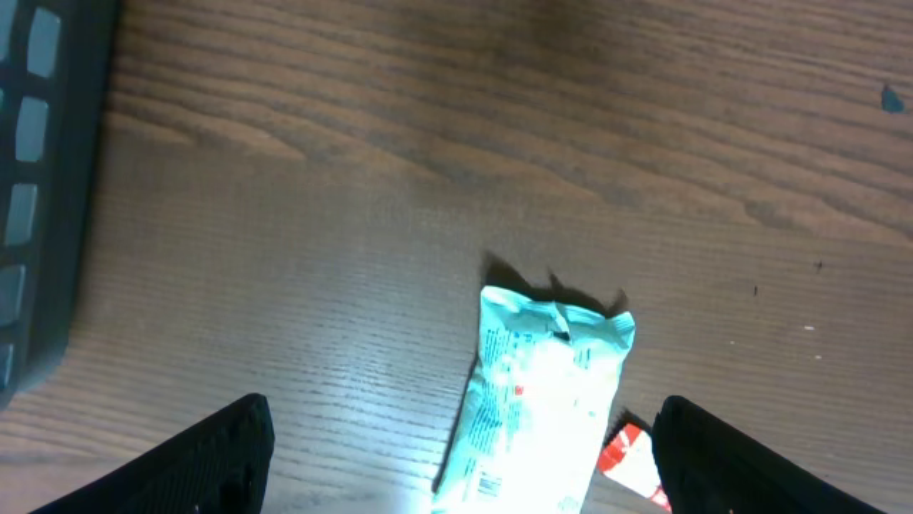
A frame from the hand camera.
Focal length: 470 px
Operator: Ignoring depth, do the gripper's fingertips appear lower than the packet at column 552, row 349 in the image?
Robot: yes
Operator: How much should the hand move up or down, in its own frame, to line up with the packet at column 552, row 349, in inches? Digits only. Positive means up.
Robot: -2.8
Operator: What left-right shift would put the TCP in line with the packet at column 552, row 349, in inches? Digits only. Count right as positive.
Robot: +1.8
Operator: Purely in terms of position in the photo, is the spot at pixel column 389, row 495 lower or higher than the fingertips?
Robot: lower
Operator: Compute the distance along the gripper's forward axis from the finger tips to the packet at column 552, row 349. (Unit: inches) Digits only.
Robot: 4.6
